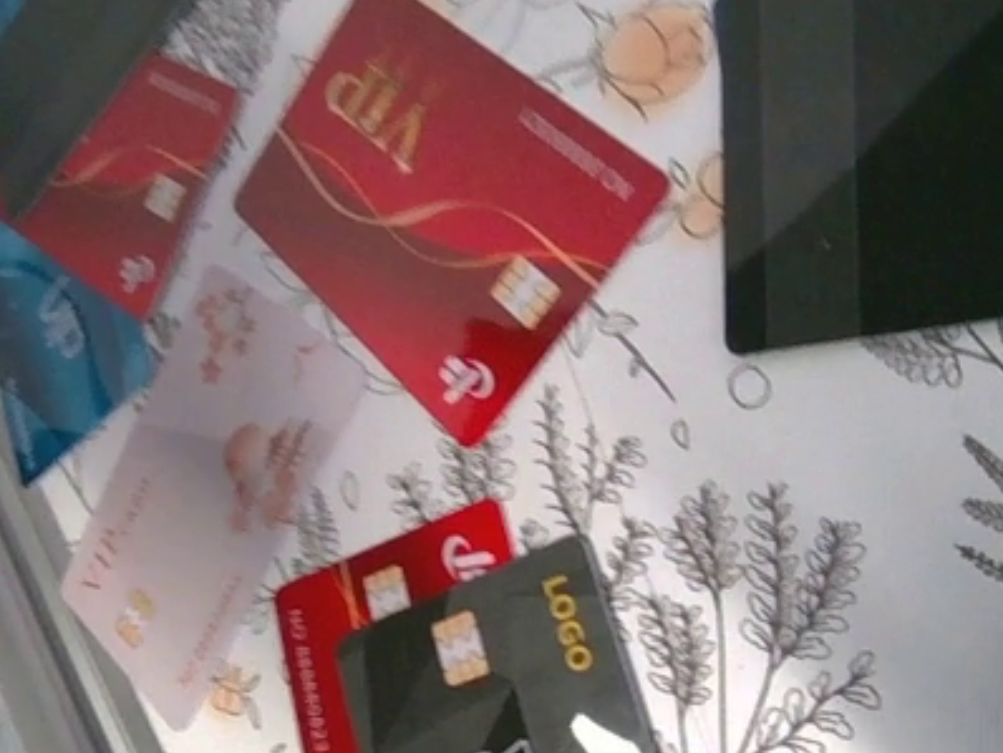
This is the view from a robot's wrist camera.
Q: A vertical partition drawn in the image halfway between the black Vip card at (485, 678) and the pale pink card at (255, 394) splits the picture in two. Which part holds the pale pink card at (255, 394): left or right?
A: Left.
Q: Suppose the pale pink card at (255, 394) gets carried past the black Vip card at (485, 678) to its far side. Would it go right or left across the image?
A: Right.
Q: Reading the photo row by row from the bottom, which of the black Vip card at (485, 678) or the pale pink card at (255, 394) would you reach first?
A: The black Vip card.
